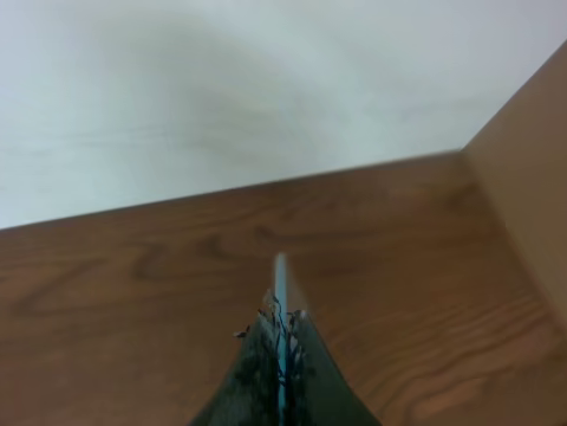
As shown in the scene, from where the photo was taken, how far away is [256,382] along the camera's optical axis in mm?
67

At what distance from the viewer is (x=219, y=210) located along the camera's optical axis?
0.539 metres

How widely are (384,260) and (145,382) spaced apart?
0.346 m

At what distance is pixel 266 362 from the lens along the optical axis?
74 mm

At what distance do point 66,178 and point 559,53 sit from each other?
62.1cm

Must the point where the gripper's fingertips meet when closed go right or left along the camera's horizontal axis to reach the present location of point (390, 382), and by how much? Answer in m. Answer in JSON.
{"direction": "right", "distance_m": 0.134}

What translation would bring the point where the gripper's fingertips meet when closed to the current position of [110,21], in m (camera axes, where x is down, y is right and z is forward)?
(-0.179, -0.129, 0.189)

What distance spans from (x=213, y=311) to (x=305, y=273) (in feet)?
0.431

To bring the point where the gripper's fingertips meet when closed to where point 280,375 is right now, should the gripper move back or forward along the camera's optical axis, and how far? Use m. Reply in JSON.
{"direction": "back", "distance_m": 0.025}

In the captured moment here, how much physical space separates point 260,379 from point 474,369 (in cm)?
53.1

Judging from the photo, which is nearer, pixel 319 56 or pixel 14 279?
pixel 319 56

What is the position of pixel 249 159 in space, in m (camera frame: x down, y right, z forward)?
(-0.071, -0.045, 0.504)

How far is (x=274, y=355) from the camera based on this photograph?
0.077m

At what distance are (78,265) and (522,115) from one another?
2.096ft

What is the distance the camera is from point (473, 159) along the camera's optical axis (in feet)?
2.152

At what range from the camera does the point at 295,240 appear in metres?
0.540

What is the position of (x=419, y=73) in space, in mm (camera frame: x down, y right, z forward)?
(-165, 162, 456)

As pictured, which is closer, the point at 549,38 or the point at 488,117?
the point at 549,38

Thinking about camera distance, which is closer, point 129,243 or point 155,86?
point 155,86

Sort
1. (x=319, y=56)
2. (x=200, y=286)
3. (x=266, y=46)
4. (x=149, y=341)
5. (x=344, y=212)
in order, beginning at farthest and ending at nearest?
(x=344, y=212) → (x=200, y=286) → (x=149, y=341) → (x=319, y=56) → (x=266, y=46)

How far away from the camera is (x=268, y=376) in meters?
0.069

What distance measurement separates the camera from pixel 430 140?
2.014 ft

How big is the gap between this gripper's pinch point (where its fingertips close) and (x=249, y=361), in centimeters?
2.2

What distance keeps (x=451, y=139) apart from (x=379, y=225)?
0.201 meters

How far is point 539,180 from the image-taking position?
55.1 centimetres

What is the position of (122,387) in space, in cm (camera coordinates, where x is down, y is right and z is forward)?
(19.3, -17.8, 41.8)

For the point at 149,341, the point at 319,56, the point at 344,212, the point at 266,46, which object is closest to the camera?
the point at 266,46
